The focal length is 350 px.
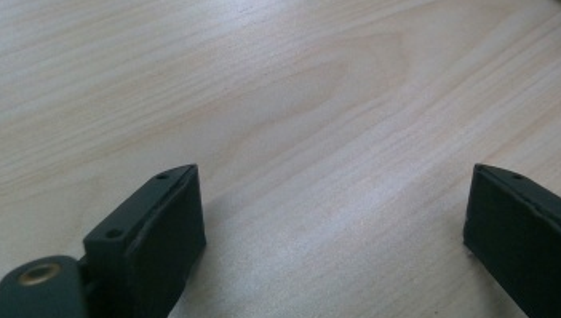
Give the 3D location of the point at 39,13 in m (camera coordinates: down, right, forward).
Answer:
(-0.066, -0.110, 0.165)

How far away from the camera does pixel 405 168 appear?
12.0cm

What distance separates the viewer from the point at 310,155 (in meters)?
0.125

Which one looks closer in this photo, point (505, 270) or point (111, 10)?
point (505, 270)

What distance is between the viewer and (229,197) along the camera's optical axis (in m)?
0.119

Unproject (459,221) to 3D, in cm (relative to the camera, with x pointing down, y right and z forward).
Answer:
(2.1, 5.9, 11.1)

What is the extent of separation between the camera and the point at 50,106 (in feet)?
0.460

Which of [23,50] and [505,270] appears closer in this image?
[505,270]

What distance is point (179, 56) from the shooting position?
0.494 feet

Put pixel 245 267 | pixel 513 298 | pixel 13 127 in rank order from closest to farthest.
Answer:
pixel 513 298 < pixel 245 267 < pixel 13 127

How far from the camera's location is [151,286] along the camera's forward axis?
0.069m

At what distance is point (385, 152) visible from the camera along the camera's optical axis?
12.4cm

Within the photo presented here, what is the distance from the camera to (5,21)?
0.537ft

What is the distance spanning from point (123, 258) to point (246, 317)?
0.051m

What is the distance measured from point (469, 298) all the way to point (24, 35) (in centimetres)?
20.2

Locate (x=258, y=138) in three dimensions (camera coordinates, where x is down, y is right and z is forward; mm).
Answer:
(-8, -8, 129)

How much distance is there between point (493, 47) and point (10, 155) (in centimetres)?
19.6

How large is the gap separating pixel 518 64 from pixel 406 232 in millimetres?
92

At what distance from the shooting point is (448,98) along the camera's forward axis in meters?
0.133

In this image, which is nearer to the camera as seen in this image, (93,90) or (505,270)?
(505,270)

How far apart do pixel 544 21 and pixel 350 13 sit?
0.088 meters

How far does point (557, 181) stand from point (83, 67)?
18.7 centimetres

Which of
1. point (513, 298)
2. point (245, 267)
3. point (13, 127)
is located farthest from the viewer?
point (13, 127)
